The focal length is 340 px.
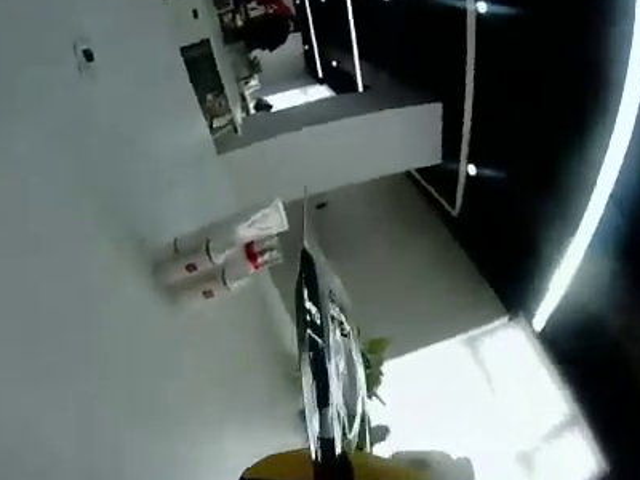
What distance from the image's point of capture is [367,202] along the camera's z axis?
383.3cm

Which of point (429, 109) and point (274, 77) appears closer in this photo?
point (429, 109)

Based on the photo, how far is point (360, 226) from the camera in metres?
3.585

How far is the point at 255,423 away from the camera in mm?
575

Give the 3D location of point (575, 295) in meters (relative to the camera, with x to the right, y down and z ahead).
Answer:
(2.067, 0.361, 2.154)

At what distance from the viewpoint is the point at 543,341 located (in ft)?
8.009

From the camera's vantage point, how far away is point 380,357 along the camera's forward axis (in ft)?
4.100

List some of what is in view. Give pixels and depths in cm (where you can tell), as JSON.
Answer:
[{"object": "white table", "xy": [24, 359]}, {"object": "potted plant", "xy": [375, 354], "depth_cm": 124.3}]

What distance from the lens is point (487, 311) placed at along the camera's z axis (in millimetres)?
2749

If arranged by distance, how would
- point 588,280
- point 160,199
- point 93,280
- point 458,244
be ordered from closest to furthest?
point 93,280 → point 160,199 → point 588,280 → point 458,244

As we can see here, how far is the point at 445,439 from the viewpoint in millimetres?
2054

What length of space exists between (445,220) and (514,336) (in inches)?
59.09

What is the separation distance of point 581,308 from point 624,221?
87.9cm

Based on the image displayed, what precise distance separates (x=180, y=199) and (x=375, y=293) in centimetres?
257.7

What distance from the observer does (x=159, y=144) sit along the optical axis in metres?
0.565

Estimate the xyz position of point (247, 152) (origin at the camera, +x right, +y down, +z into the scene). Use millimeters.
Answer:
(-614, -750, 2767)

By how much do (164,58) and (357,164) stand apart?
8.088 feet

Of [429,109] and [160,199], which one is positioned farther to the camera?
[429,109]
